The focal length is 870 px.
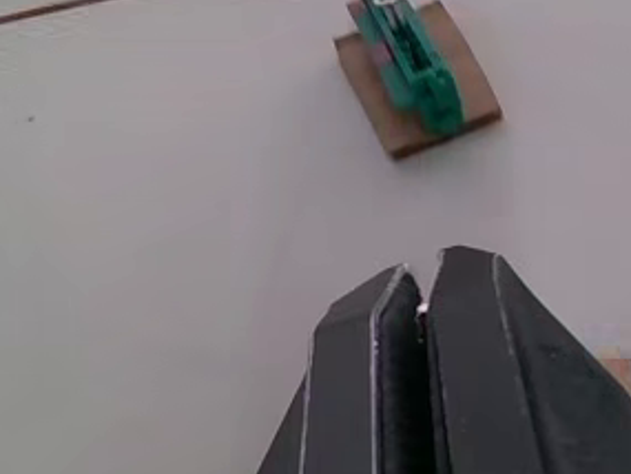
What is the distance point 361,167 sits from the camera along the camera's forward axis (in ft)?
0.52

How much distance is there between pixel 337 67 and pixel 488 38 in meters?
0.03

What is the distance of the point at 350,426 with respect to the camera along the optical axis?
7.2 centimetres

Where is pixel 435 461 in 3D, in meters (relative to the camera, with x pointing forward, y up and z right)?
(0.071, -0.019, 0.010)

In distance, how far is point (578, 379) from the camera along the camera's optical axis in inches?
2.78

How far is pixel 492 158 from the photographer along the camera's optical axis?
156 mm

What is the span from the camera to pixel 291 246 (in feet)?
0.48

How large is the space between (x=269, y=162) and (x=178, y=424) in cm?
5.3

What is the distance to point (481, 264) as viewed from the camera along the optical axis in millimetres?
87

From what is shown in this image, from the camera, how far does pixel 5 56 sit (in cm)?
20.5

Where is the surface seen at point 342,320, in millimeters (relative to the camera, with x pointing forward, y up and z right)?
(87, -8, 3)

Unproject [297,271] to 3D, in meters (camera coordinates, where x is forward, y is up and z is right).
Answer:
(0.145, -0.006, -0.003)

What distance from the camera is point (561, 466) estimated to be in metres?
0.06

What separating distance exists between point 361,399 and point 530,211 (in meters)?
0.08

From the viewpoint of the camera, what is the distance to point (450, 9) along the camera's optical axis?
0.588ft
